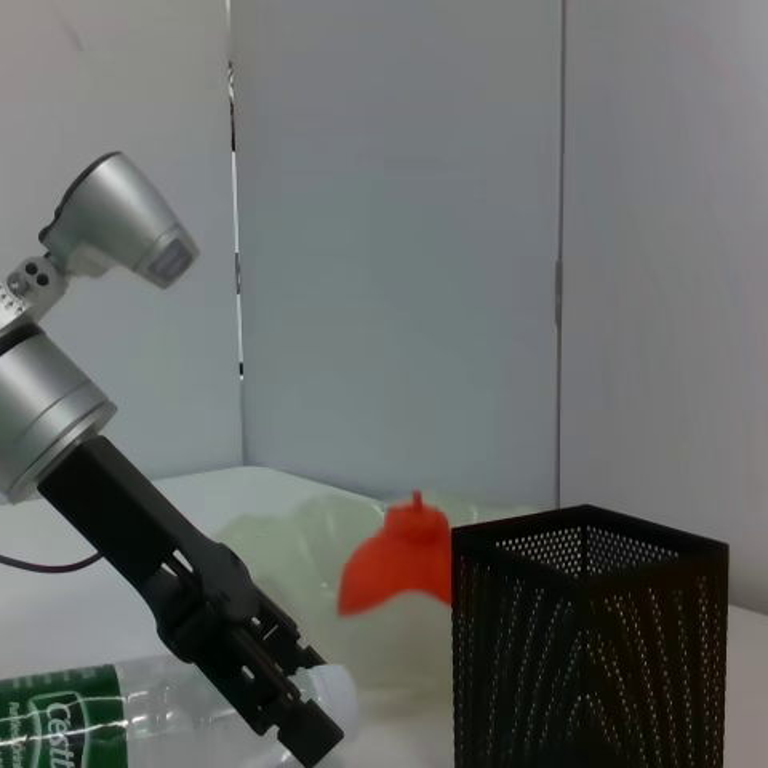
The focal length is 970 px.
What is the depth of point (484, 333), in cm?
76.9
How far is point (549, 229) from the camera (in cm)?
70.9
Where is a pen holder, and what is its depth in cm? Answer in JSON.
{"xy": [586, 639], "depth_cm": 32.5}
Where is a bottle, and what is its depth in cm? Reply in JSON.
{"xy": [72, 714], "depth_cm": 35.6}
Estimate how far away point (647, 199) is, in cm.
64.5
